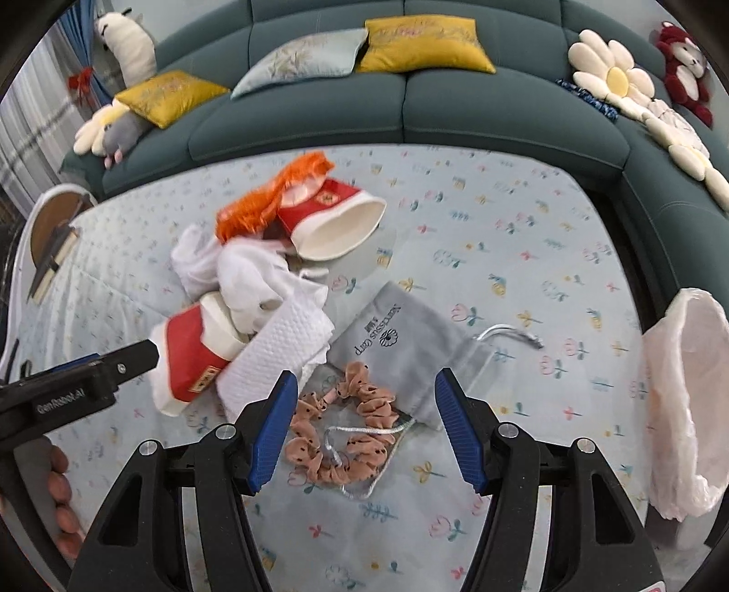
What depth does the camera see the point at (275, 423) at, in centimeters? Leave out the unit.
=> 9.0
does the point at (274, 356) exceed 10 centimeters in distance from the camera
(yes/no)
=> yes
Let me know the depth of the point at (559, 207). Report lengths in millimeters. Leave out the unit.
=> 250
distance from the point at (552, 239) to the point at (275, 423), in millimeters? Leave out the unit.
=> 276
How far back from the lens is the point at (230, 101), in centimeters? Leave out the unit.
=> 70.9
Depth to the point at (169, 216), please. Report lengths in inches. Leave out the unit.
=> 12.9
